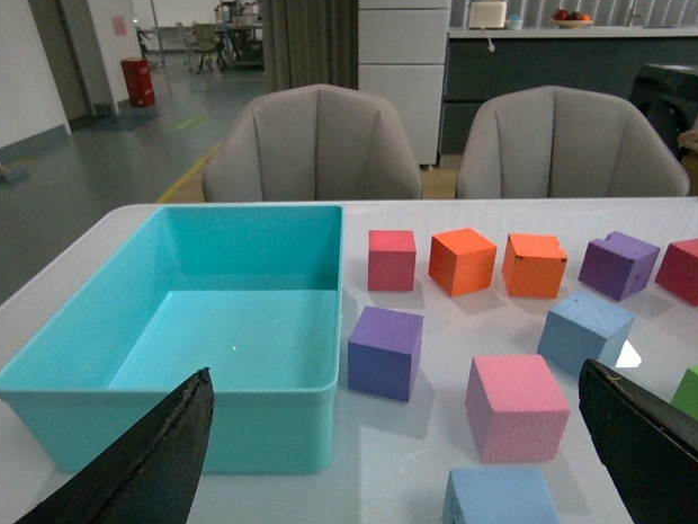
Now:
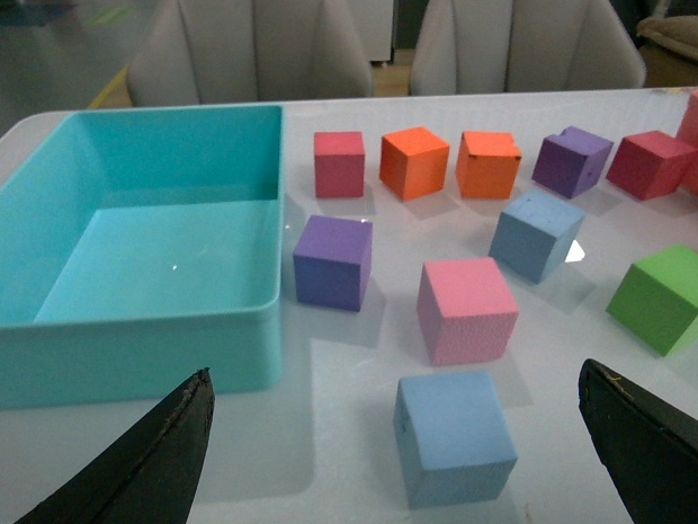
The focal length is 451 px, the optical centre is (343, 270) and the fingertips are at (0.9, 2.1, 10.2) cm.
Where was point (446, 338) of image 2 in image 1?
[496, 434]
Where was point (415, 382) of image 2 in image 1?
[466, 474]
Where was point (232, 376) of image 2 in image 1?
[284, 458]
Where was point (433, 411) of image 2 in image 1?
[485, 506]
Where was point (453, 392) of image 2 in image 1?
[504, 489]
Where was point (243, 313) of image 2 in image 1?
[300, 394]
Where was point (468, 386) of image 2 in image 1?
[520, 484]
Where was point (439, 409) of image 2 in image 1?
[491, 504]
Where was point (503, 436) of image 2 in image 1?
out of view
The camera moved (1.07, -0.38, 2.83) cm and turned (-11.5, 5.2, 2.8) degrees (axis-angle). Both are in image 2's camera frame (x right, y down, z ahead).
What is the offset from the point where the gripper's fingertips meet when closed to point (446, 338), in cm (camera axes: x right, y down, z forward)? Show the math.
Same point in image 1: (496, 434)
Lens distortion: small
Without the rotation = (496, 434) rotated by (11.5, -5.2, -2.8) degrees = (450, 328)
Shift in y = 328 − 338 = -10 px
Pixels from centre = 328 − 270 = 58 px
Depth = (focal length × move down − pixels from centre × move ahead) / shift = (451 × (-0.38) − 58 × 2.83) / (-10) = (-171.38 − 164.14) / (-10) = -335.52 / (-10) = 33.6 cm
Right of the camera = (x − centre x) × depth / focal length = (446 − 343) × 33.6 / 451 = 7.7 cm
Down from the camera = (y − centre y) × depth / focal length = (338 − 270) × 33.6 / 451 = 5.1 cm
From the fingertips = (right, down, depth) − fingertips = (7.7, 5.1, 33.6) − (0.9, 2.1, 10.2) = (6.8, 3.0, 23.4) cm
Between the fingers? no
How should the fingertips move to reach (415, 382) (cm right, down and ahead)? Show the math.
Same point in image 1: (466, 474)
Lens distortion: small, but the shift is too small to rely on once the turn is undone
Estimated depth ≈ 28.3 cm
Right of the camera = (x − centre x) × depth / focal length = (415 − 343) × 28.3 / 451 = 4.5 cm
Down from the camera = (y − centre y) × depth / focal length = (382 − 270) × 28.3 / 451 = 7.0 cm
From the fingertips = (right, down, depth) − fingertips = (4.5, 7.0, 28.3) − (0.9, 2.1, 10.2) = (3.6, 4.9, 18.1) cm
Between the fingers? no
